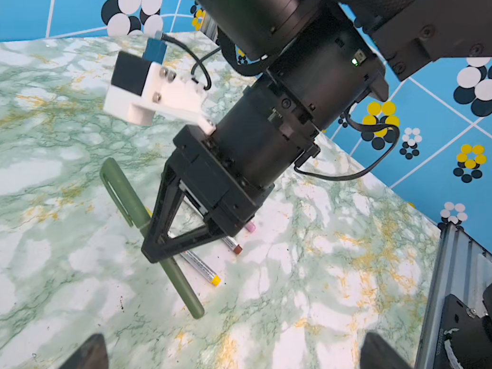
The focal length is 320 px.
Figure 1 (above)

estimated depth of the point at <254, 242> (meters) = 0.42
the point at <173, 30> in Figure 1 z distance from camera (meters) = 0.76
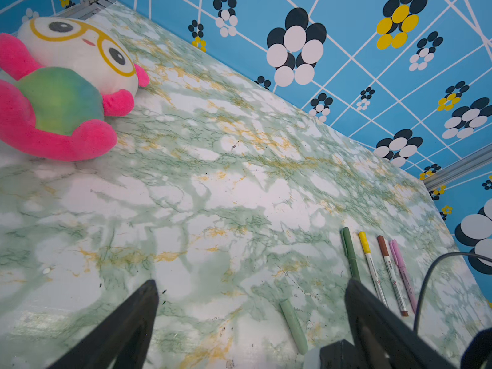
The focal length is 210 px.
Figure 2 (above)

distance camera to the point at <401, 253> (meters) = 0.48
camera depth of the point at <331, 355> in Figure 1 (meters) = 0.37
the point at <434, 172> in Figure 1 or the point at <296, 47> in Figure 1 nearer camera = point at <296, 47> in Figure 1
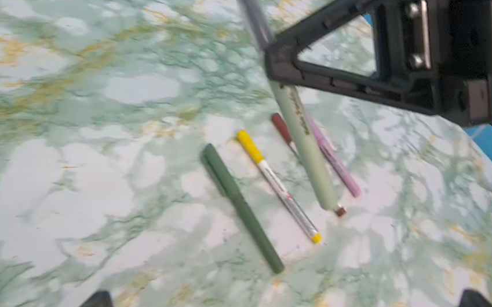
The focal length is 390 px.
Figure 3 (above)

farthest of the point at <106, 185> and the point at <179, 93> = point at <179, 93>
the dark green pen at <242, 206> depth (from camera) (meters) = 0.40
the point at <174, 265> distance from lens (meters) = 0.35
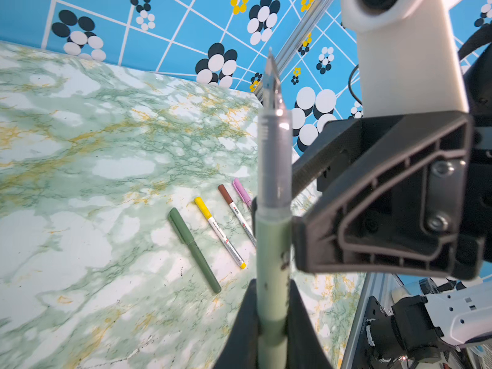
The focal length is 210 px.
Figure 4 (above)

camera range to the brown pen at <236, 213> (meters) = 0.42
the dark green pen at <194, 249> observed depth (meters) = 0.33
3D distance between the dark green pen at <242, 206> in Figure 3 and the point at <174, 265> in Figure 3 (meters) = 0.08
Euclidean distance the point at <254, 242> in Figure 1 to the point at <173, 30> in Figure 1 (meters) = 0.58
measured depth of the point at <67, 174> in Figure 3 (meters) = 0.35
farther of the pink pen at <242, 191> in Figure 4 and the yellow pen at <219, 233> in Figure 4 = pink pen
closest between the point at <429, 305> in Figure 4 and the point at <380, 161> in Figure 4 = point at <380, 161> in Figure 4
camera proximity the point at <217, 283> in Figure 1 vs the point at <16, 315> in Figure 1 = point at <16, 315> in Figure 1
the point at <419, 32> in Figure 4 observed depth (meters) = 0.08
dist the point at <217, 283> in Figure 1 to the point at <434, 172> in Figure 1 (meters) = 0.54
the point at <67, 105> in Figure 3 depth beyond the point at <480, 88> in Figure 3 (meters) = 0.25
